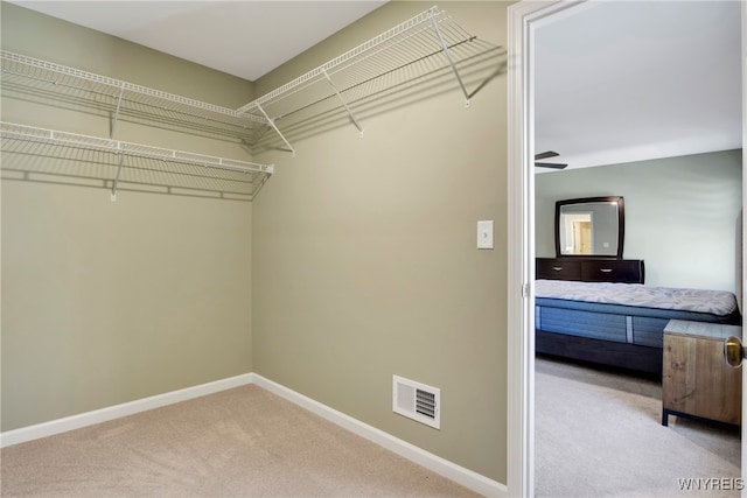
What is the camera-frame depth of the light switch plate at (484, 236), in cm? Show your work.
Edges: (485, 220), (485, 249)
Actual size across the view ≈ 13.1 cm
Size in the image = 249 - 220 = 29 px
Focal length ≈ 390 px
Distance = focal length · actual size / size in the image = 390 · 13.1 / 29 = 176.2 cm
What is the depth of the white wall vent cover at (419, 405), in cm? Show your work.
Edges: (393, 375), (439, 429)
Actual size across the view ≈ 36.7 cm
Size in the image = √((439 - 393)² + (429 - 375)²) = 71 px
Distance = focal length · actual size / size in the image = 390 · 36.7 / 71 = 201.6 cm
